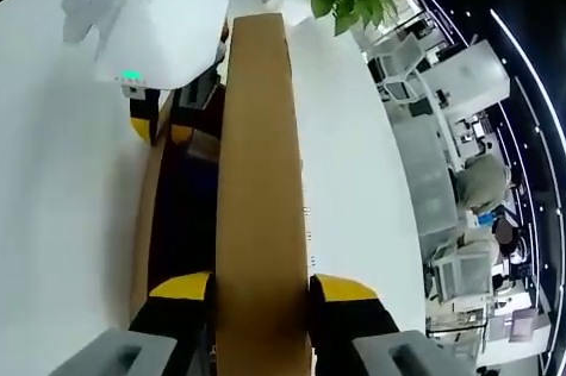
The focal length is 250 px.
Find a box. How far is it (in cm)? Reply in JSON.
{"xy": [262, 340], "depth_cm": 8.8}
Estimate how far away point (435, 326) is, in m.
2.031
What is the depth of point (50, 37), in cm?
23.4
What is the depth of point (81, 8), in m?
0.074
